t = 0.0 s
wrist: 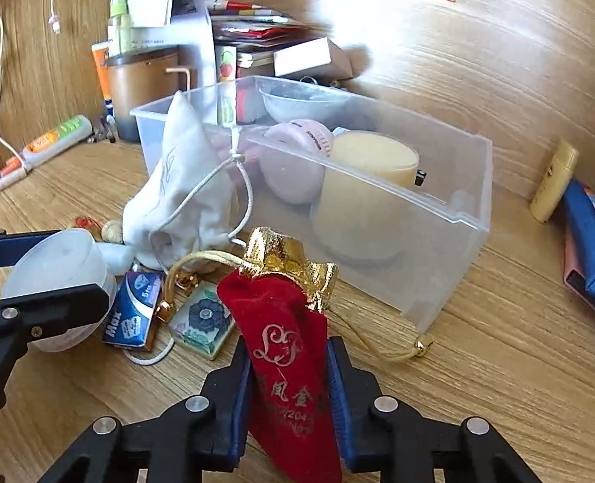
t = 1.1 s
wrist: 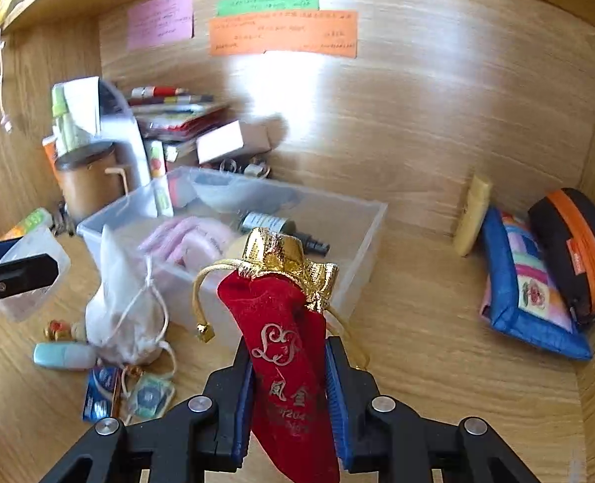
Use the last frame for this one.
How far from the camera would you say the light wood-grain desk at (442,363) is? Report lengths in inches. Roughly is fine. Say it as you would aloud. nine inches
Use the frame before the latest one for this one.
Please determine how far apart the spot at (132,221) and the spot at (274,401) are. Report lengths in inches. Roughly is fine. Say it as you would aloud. six inches
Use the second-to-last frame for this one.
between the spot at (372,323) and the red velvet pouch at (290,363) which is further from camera the spot at (372,323)
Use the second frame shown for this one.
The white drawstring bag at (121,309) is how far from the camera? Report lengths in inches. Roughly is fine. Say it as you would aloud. seven inches
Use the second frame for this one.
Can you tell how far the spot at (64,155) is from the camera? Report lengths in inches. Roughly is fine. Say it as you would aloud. thirteen inches
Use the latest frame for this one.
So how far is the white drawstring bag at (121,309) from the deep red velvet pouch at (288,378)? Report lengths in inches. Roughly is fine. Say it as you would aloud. six inches
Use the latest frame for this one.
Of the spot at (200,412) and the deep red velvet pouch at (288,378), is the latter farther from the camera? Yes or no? yes
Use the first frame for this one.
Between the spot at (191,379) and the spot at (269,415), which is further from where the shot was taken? the spot at (191,379)
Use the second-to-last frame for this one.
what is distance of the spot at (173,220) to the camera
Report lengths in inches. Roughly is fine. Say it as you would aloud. five inches
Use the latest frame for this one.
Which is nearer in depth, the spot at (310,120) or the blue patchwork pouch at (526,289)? the blue patchwork pouch at (526,289)
